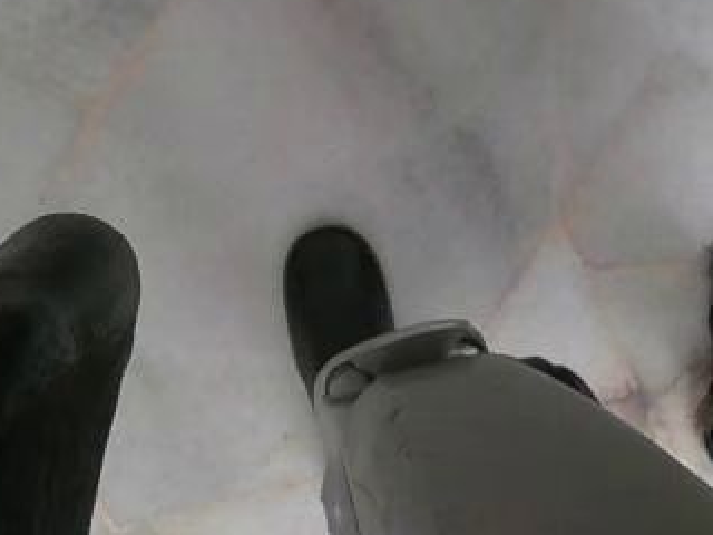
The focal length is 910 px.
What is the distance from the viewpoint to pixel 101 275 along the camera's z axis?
0.093 meters

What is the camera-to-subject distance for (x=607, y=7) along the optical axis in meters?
0.582

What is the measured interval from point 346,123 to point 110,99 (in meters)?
0.152

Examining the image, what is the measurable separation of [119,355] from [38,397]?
0.071ft

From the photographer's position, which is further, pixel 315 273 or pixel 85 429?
pixel 315 273

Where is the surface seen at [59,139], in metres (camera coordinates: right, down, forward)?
(-0.191, -0.083, 0.582)

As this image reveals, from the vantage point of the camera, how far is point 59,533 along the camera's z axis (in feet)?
0.260

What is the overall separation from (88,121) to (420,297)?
244 mm

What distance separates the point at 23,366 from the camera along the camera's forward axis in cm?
7.3

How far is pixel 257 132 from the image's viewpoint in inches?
23.04

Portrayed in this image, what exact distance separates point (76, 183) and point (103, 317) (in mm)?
523

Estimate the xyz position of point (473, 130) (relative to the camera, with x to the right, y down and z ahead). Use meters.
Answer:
(0.077, -0.090, 0.590)

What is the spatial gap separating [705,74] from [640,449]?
1.632 ft

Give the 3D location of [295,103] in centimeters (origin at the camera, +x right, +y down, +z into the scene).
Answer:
(-3.9, -10.6, 58.3)

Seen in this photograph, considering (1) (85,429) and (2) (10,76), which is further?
(2) (10,76)

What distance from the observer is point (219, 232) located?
1.945 feet

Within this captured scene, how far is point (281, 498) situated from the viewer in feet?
2.023

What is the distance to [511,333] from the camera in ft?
1.995

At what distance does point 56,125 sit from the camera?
0.581 m

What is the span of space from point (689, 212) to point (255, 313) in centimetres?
29.6
